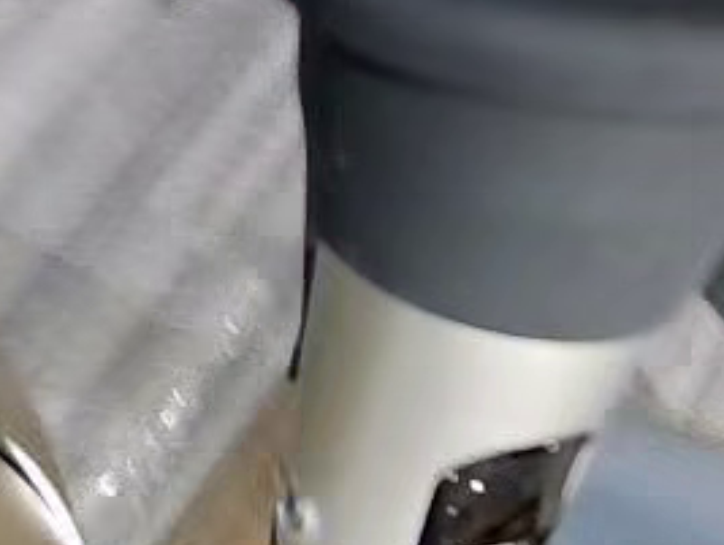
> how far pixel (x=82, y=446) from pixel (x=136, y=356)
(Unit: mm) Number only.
69
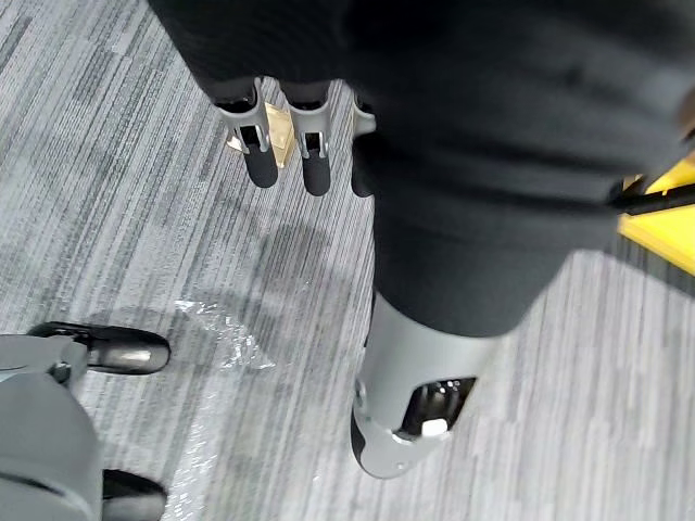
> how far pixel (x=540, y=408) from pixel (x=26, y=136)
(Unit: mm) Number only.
1100
